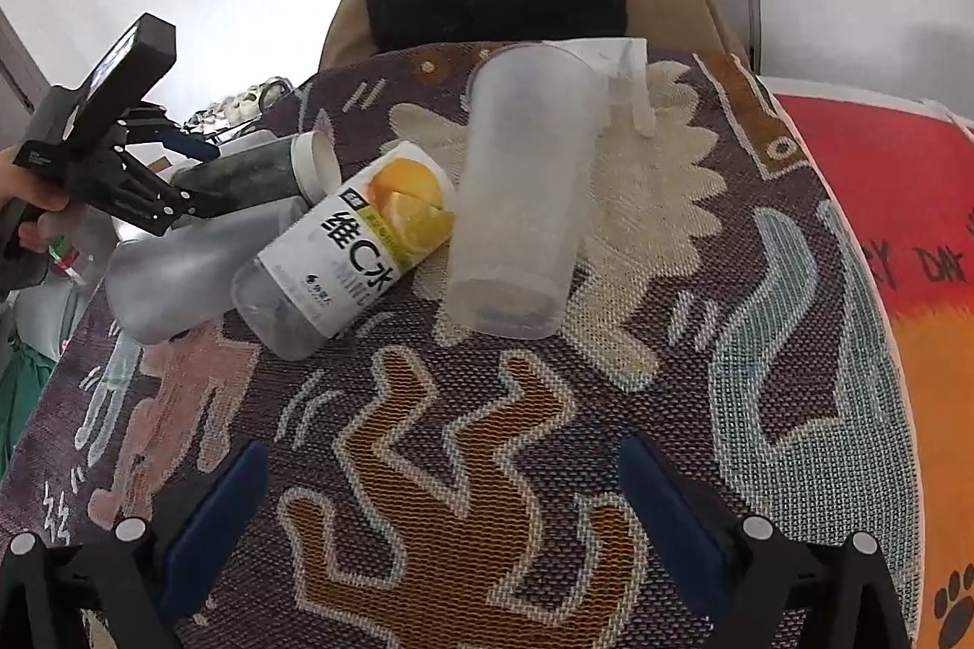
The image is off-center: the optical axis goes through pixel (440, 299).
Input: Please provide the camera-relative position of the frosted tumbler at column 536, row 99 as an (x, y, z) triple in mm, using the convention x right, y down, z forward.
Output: [50, -112, 215]
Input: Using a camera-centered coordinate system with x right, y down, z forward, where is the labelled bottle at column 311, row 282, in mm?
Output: [-64, -13, 209]
